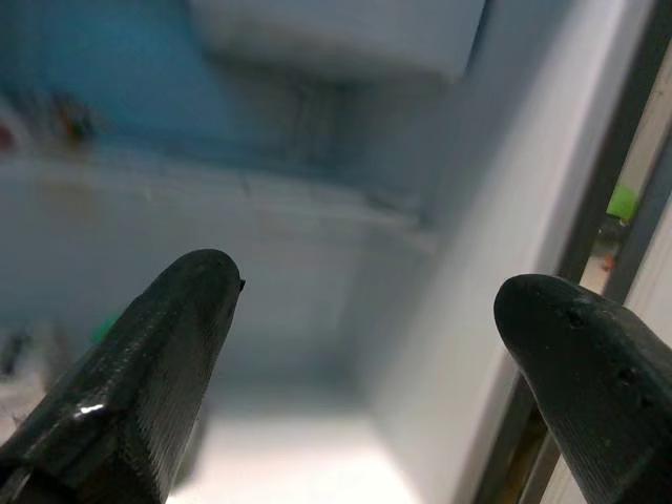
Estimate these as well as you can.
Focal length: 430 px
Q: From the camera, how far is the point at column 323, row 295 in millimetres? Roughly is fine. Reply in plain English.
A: The z-distance from the camera to the point at column 323, row 295 is 405 mm.
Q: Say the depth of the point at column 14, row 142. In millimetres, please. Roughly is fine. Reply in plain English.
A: The distance between the lens and the point at column 14, row 142 is 227 mm.
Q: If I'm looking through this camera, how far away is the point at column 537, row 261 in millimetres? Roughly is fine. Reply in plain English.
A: The point at column 537, row 261 has a depth from the camera of 225 mm.
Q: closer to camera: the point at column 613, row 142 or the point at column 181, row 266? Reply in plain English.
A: The point at column 613, row 142 and the point at column 181, row 266 differ in depth, and the closer of them is the point at column 181, row 266.
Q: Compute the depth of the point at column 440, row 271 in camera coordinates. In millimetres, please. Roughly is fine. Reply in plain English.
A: The distance from the camera to the point at column 440, row 271 is 294 mm.
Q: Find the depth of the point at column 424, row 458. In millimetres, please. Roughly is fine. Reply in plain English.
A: The distance from the camera to the point at column 424, row 458 is 287 mm.
